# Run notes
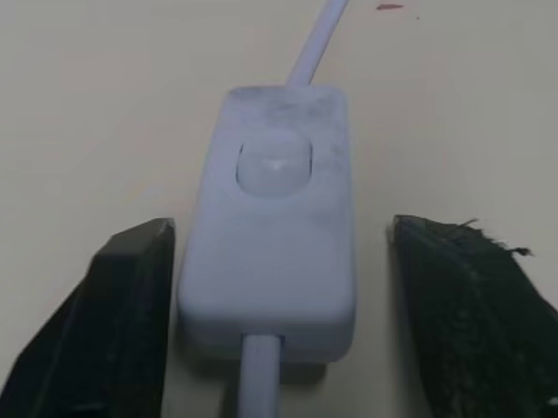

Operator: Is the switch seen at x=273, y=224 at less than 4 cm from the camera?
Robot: no
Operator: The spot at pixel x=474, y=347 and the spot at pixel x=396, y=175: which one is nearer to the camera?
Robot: spot at pixel x=474, y=347
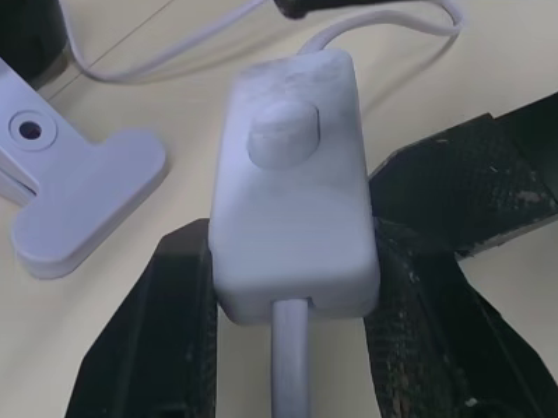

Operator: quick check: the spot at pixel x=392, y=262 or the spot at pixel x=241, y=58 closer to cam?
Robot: spot at pixel x=392, y=262
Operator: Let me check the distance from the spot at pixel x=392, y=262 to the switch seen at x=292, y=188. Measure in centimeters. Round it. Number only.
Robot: 2
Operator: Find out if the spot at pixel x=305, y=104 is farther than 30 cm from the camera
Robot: no
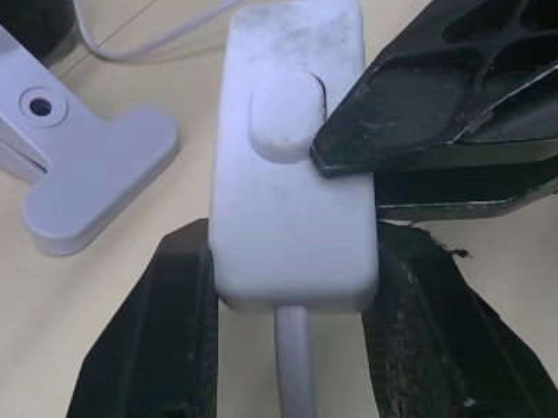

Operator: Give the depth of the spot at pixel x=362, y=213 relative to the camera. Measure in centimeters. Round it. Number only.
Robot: 8
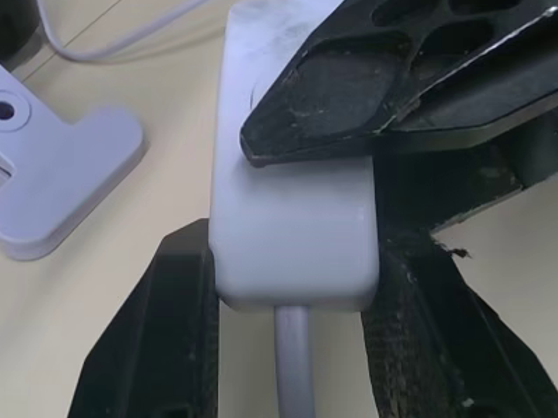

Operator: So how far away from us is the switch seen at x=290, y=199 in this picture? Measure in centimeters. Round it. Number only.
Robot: 8
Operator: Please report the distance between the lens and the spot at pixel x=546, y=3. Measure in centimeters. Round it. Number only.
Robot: 7
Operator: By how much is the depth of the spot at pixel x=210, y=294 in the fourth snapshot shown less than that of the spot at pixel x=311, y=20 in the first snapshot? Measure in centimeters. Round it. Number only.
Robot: 7
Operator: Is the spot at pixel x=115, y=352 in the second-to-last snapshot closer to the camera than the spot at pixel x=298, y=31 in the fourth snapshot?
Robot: yes
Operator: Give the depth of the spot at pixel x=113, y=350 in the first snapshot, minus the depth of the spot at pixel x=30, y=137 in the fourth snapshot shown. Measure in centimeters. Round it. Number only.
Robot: -14
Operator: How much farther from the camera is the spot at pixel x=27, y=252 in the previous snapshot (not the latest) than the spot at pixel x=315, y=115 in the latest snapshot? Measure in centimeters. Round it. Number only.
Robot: 12
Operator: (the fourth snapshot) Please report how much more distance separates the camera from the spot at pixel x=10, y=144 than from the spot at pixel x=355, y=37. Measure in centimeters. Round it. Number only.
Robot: 13
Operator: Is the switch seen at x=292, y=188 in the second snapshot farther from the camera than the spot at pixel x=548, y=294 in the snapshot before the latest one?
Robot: no
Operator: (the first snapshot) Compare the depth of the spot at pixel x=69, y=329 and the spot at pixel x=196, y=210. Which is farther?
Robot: spot at pixel x=196, y=210
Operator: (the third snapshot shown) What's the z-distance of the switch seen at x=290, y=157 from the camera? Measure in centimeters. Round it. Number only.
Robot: 8
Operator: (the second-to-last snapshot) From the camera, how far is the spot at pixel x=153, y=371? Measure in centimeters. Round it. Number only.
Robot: 6
